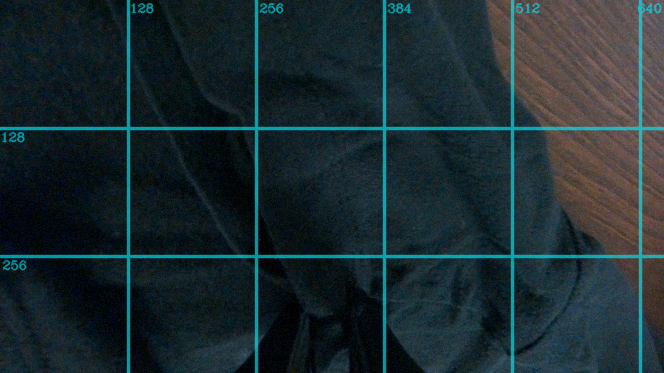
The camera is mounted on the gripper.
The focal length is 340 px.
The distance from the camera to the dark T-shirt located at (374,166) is 3.8 inches.
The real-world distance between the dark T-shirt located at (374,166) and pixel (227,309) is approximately 2.2 inches.
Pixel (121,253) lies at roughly 3.1 inches from the camera.
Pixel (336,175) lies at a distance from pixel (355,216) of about 0.5 inches.
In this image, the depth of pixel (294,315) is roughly 3.0 inches.
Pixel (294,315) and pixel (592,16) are 5.9 inches apart.
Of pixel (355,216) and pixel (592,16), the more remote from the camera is pixel (592,16).
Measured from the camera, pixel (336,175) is 3.6 inches away.
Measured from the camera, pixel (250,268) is 3.5 inches away.
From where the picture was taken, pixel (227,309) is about 3.5 inches away.
